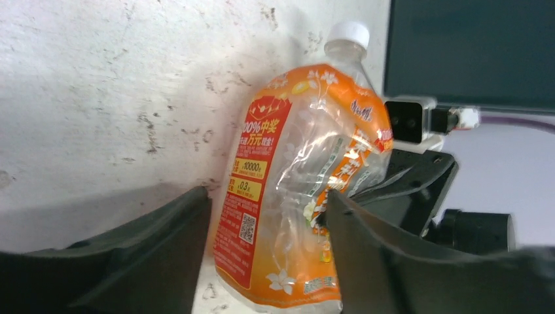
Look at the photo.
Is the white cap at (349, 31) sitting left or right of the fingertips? right
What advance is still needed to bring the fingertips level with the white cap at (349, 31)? around 11.8 cm
